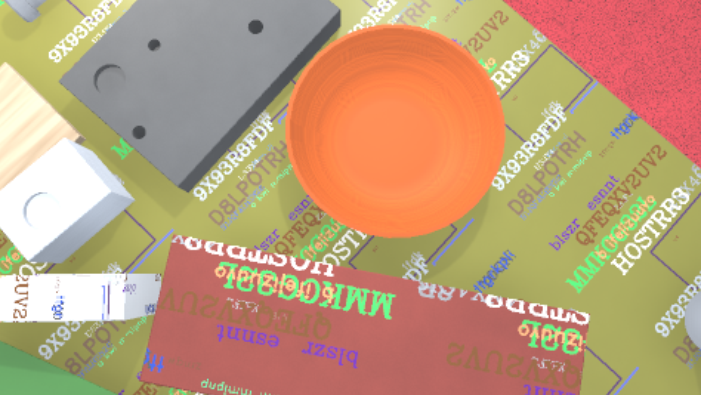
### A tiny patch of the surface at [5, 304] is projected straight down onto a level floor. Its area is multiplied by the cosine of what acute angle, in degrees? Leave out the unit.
0

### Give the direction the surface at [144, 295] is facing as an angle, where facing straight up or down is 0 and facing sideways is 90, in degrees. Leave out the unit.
90

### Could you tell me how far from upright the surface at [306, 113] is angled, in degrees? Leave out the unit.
38

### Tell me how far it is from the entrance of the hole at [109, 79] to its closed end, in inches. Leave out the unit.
0.2

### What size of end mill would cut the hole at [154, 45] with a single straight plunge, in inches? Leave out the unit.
0.4

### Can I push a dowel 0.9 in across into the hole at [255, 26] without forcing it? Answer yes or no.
No.

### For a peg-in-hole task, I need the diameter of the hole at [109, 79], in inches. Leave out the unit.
0.9

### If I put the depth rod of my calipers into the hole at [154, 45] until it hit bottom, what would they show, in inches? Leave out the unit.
0.4

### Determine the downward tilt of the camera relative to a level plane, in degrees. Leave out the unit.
81

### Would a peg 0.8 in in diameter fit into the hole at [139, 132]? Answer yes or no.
No.

